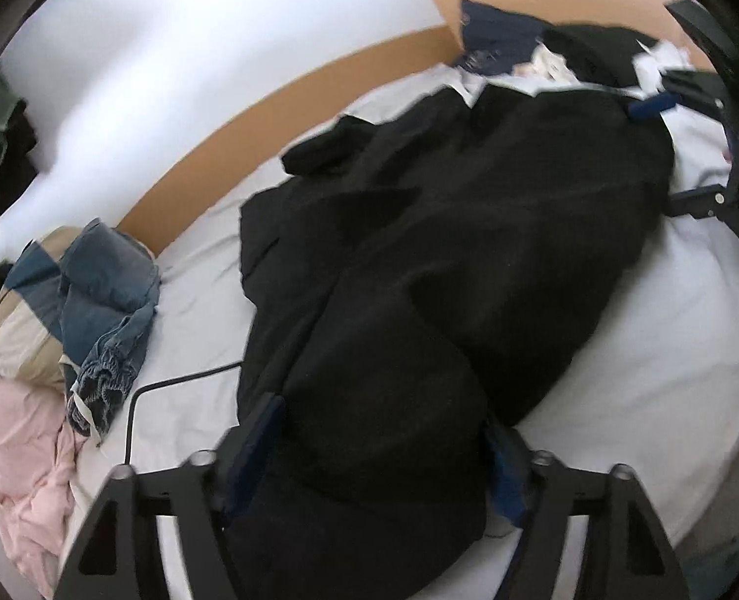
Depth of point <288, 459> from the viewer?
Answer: Point <288, 459> sits 0.097 meters from the camera.
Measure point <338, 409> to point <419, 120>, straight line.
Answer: Point <338, 409> and point <419, 120> are 0.269 meters apart.
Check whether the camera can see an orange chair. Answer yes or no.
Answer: no
